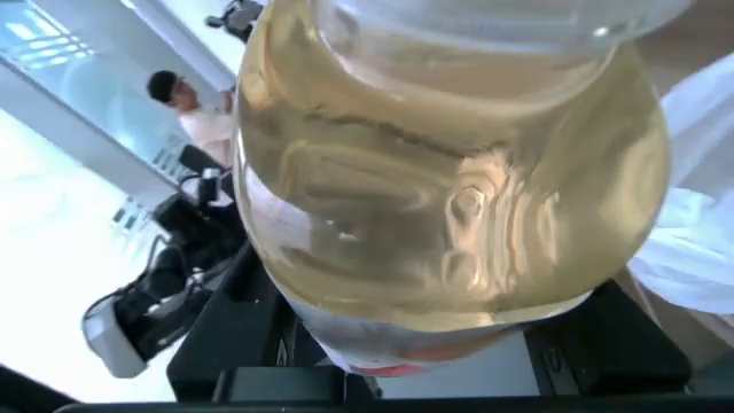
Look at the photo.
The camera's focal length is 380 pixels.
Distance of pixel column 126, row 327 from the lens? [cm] The range from the camera to pixel column 126, row 327 is 59.6 cm.
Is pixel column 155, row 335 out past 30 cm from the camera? yes
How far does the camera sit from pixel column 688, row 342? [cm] The distance between the lens and pixel column 688, row 342 is 82.1 cm.
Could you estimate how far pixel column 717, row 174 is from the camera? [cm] Pixel column 717, row 174 appears at a camera distance of 39.1 cm.
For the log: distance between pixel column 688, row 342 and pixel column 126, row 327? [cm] Measured in 3D, the distance from pixel column 688, row 342 to pixel column 126, row 327 is 112.9 cm.
